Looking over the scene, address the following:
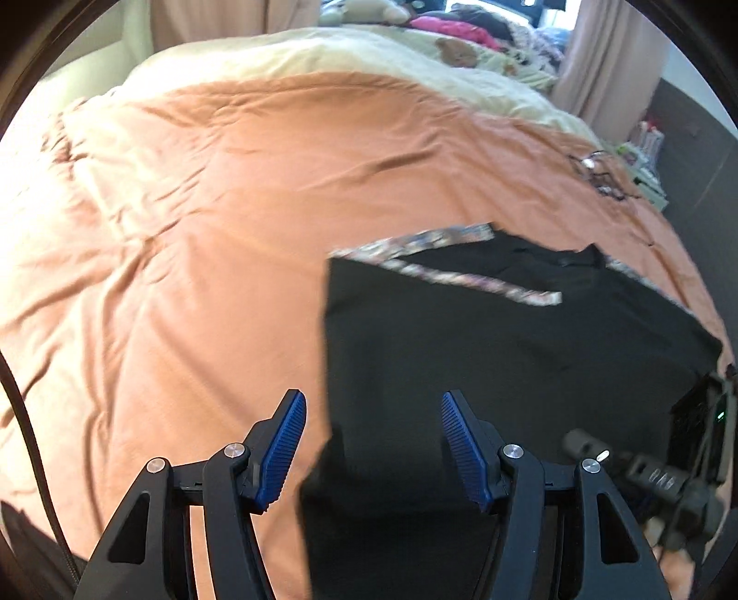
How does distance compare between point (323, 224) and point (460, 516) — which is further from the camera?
point (323, 224)

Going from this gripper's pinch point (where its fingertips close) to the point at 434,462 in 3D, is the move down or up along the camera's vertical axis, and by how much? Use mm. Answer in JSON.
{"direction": "down", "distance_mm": 54}

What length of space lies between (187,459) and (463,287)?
25.6cm

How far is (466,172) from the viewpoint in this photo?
0.354 meters

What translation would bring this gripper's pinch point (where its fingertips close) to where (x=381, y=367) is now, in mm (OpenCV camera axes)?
(8, -1, 56)

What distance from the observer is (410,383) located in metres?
0.182

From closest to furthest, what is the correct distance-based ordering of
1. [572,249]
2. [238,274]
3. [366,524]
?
[366,524]
[238,274]
[572,249]

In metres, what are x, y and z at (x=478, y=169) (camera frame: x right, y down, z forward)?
(0.165, -0.226, 0.365)

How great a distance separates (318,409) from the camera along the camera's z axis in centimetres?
17.9

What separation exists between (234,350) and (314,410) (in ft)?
0.251

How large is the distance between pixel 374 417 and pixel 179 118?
1.904 ft

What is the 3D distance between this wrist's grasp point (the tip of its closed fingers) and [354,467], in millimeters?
56

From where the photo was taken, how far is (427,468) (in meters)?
0.152

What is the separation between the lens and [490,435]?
0.081 m

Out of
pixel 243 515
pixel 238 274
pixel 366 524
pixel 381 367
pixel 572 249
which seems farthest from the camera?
pixel 572 249

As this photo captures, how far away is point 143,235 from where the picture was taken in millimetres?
244

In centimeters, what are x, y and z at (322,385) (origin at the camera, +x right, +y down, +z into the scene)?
(-3.3, 4.7, 18.8)

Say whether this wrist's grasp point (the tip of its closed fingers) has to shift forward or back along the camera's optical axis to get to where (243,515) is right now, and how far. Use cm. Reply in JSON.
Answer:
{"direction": "back", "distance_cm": 8.1}

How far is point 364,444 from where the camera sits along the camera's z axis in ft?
0.511

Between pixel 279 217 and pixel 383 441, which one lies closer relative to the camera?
pixel 383 441

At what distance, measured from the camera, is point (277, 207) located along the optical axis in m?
0.280

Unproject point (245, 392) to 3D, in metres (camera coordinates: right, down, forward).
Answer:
(-0.087, 0.052, 0.178)

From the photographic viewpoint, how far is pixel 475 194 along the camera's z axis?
12.86 inches

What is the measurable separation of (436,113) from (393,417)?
532 millimetres

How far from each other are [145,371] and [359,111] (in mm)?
499

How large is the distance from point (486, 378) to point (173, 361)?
0.237 m

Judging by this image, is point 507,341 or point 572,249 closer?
point 507,341
